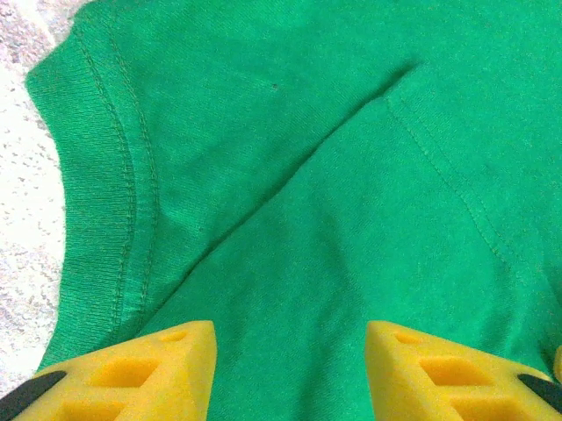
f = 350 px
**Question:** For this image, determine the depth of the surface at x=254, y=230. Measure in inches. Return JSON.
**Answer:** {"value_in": 4.7}

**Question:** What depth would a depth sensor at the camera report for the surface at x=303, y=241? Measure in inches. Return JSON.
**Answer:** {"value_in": 5.0}

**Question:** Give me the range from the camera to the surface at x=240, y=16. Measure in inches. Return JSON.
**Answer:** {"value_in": 4.4}

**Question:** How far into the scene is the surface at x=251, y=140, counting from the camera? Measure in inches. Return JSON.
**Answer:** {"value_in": 4.6}

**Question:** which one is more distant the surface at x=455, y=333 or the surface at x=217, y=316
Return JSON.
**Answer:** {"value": "surface at x=455, y=333"}

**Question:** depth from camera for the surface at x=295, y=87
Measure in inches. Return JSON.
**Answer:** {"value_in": 4.7}

